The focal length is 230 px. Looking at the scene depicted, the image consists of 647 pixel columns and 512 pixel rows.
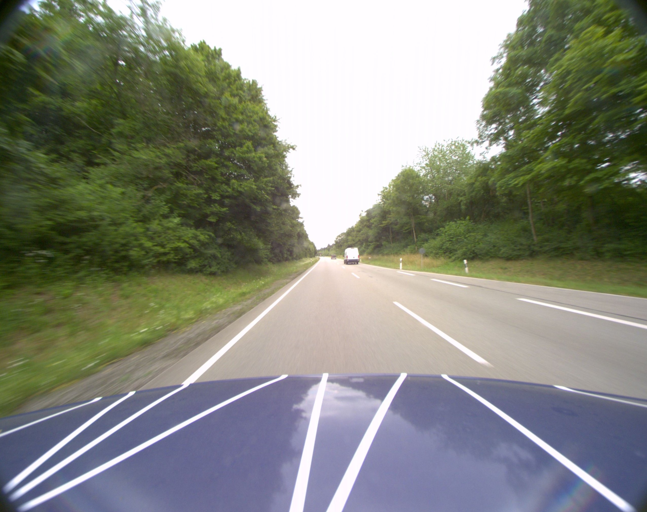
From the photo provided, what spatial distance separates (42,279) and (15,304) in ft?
4.47

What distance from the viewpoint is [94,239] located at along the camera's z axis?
7.31 meters

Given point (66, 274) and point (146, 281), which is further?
point (146, 281)

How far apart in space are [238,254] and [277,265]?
991 cm

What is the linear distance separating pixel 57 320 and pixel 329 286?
9430 mm

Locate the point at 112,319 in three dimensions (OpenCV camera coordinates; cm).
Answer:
(-564, 171, 623)

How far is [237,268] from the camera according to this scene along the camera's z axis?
1859cm

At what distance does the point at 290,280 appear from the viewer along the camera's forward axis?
16.3 meters

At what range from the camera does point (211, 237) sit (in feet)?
41.5

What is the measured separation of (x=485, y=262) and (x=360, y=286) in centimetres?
1352

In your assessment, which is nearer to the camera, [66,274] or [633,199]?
[66,274]

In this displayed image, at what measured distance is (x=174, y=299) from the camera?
8914 mm

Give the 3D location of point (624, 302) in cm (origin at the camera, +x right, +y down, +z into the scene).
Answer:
(887, 137, 671)

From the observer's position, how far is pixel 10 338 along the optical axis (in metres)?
4.47

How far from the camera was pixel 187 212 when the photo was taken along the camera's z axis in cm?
1431

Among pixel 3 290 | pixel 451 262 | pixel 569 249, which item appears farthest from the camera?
pixel 451 262

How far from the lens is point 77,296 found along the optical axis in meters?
6.67

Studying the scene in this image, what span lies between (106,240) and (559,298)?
15.1 metres

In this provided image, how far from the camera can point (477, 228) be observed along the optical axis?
77.3 feet

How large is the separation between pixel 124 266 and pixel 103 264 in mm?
639

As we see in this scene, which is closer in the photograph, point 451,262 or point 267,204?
point 267,204

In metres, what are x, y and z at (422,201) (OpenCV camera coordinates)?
(15.89, -8.73, 37.15)

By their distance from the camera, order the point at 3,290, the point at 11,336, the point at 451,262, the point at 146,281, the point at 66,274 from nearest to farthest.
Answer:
the point at 11,336 < the point at 3,290 < the point at 66,274 < the point at 146,281 < the point at 451,262
